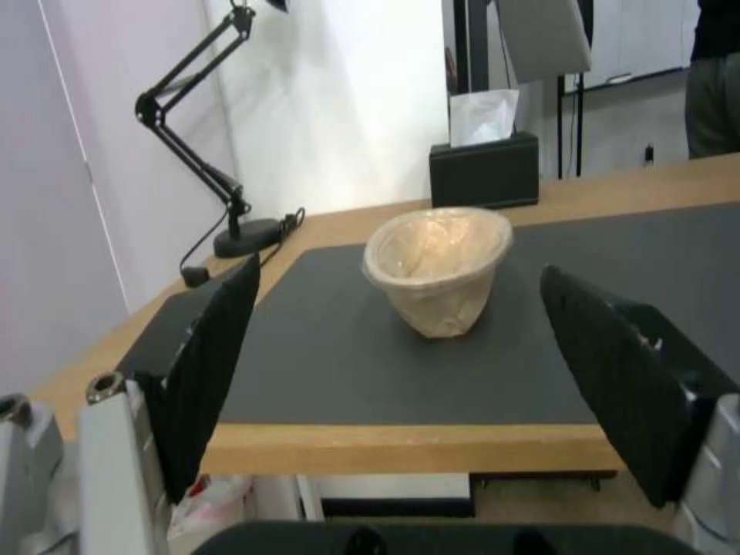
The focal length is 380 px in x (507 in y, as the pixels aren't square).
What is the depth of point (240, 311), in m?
0.11
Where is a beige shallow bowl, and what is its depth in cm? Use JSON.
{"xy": [432, 259], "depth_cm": 46.0}
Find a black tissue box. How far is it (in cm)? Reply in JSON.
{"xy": [494, 174], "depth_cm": 69.5}
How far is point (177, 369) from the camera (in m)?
0.08
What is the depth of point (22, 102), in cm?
83.2
